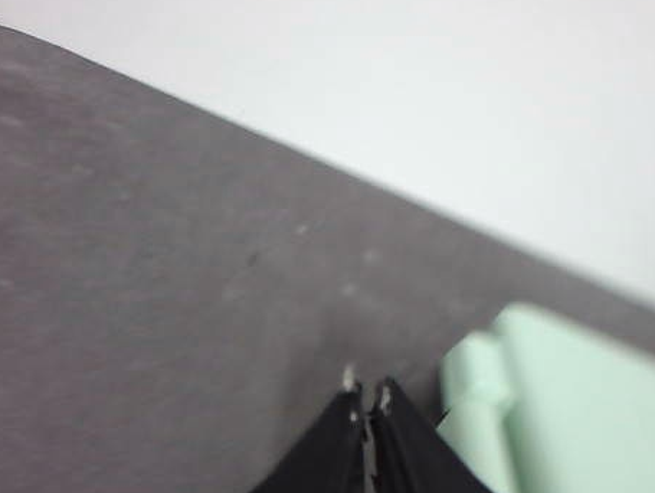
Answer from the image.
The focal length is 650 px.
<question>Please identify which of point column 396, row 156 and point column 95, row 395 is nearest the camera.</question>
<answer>point column 95, row 395</answer>
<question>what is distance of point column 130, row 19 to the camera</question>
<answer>68.4 centimetres</answer>
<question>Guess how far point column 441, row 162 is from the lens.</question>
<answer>72.4 centimetres</answer>
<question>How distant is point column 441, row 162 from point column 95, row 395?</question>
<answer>50.3 centimetres</answer>
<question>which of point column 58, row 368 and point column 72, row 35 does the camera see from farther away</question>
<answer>point column 72, row 35</answer>
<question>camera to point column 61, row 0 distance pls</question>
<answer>68.1 centimetres</answer>
